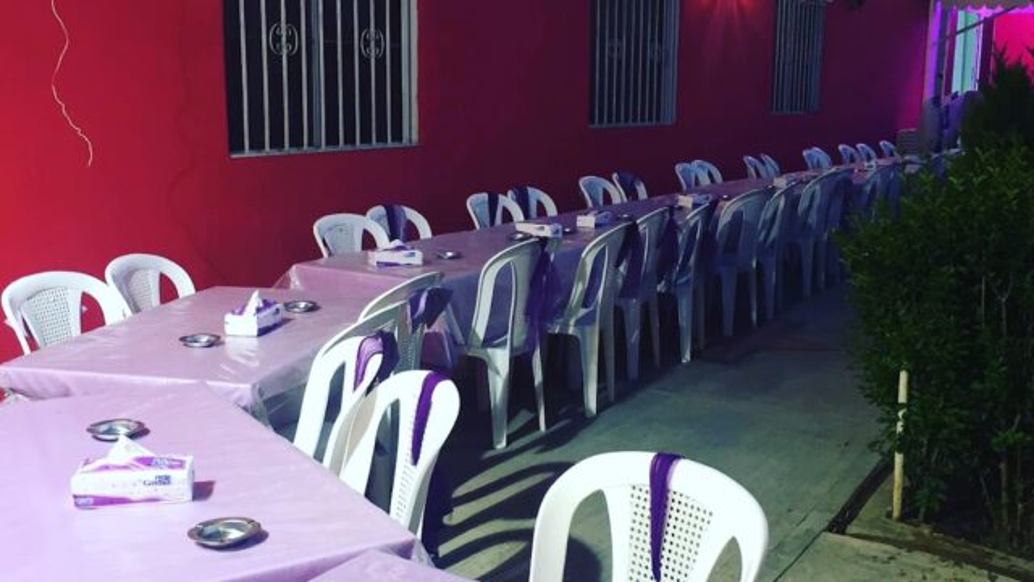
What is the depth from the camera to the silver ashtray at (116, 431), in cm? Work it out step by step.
Opposite edges: (88, 433), (146, 426)
Physical size across the line of sight ≈ 12.0 cm
Size in the image = sqrt((146 - 88)^2 + (433 - 426)^2) = 58 px
Focal length ≈ 1060 px
Depth = focal length * physical size / size in the image = 1060 * 12.0 / 58 = 219.3 cm
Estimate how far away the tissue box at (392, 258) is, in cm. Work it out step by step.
Opposite edges: (367, 257), (423, 257)
Physical size across the line of sight ≈ 22.6 cm
Size in the image = 423 - 367 = 56 px
Depth = focal length * physical size / size in the image = 1060 * 22.6 / 56 = 427.8 cm
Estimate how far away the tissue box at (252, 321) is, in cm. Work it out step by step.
Opposite edges: (224, 332), (283, 308)
Physical size across the line of sight ≈ 18.6 cm
Size in the image = sqrt((283 - 224)^2 + (332 - 308)^2) = 64 px
Depth = focal length * physical size / size in the image = 1060 * 18.6 / 64 = 308.1 cm
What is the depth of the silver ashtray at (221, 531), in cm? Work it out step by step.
Opposite edges: (188, 538), (262, 527)
Physical size across the line of sight ≈ 11.8 cm
Size in the image = sqrt((262 - 188)^2 + (538 - 527)^2) = 75 px
Depth = focal length * physical size / size in the image = 1060 * 11.8 / 75 = 166.8 cm
